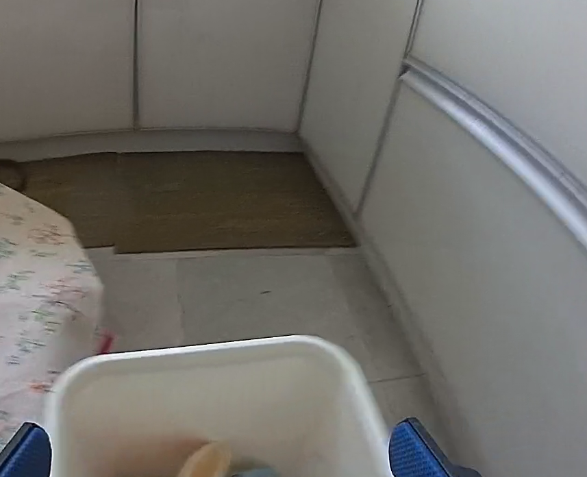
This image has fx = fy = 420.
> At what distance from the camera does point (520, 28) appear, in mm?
The estimated depth of point (520, 28) from the camera is 382mm.
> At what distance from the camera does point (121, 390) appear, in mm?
The estimated depth of point (121, 390) from the camera is 276mm.
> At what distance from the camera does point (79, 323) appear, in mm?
The estimated depth of point (79, 323) from the camera is 317mm.
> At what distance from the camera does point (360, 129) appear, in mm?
The estimated depth of point (360, 129) from the camera is 765mm.
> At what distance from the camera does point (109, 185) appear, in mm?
The estimated depth of point (109, 185) from the camera is 892mm.
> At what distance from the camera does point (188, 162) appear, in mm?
The estimated depth of point (188, 162) from the camera is 1020mm.
